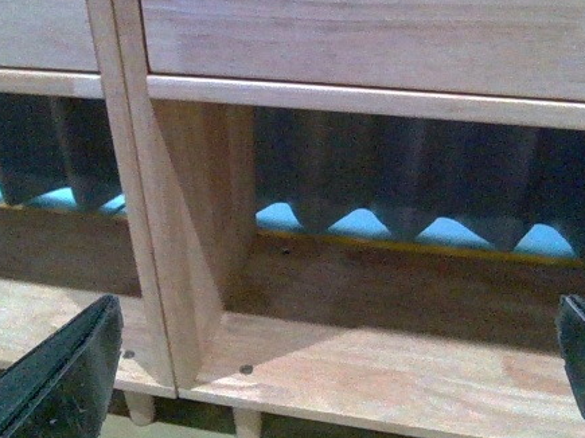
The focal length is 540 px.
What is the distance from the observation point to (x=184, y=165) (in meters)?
0.47

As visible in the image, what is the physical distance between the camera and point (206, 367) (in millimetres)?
624

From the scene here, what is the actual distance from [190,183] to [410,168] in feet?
1.32

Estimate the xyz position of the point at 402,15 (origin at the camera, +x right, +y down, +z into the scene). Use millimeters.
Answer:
(69, -127, 327)

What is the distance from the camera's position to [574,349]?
3.84 inches

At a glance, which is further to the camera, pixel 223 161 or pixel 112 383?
pixel 223 161

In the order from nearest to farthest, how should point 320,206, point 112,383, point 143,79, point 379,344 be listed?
point 112,383
point 143,79
point 379,344
point 320,206

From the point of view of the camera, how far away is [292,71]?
35.8cm

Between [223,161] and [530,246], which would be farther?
[530,246]

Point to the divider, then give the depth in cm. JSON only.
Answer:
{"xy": [131, 136], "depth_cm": 41.6}

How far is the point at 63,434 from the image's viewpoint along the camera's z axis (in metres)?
0.08

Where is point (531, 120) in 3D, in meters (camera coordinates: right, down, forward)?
(0.157, -0.065, 0.346)

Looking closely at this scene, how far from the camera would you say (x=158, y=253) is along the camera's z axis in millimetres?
486

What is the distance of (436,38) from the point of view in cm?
32.9

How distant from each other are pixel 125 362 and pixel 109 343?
1.839ft

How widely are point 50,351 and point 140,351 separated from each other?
1.905 ft

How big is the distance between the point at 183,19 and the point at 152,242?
0.20 m

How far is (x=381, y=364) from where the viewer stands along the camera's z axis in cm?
63.4
